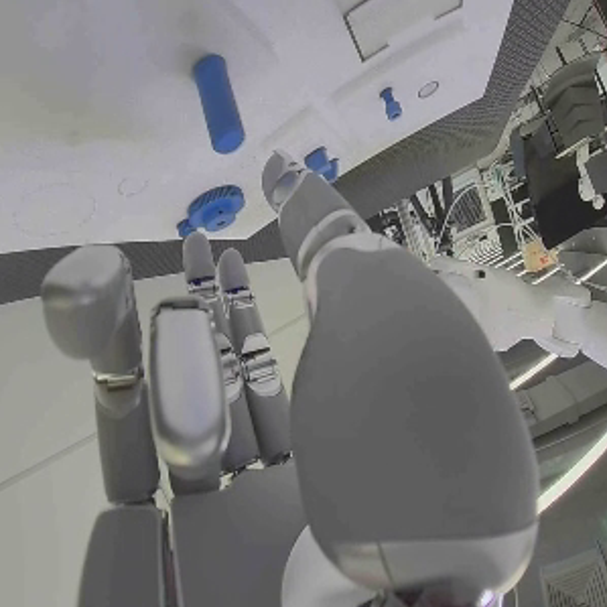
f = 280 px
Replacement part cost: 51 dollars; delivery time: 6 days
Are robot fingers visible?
Yes, several grey ones.
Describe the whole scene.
A grey robotic hand reaches toward a pale surface holding several blue parts, including a cylinder and a gear. On the right, a cluttered room with equipment, cables and bright strip lights is visible at a tilted angle.
What is the distance between the camera and the blue gear at column 214, row 206, in centimetres? Number only.
25.8
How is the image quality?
The image is somewhat soft and grainy, with bright strip lights glaring at the right.
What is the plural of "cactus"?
Cacti or cactuses.
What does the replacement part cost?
The replacement part costs 51 dollars.
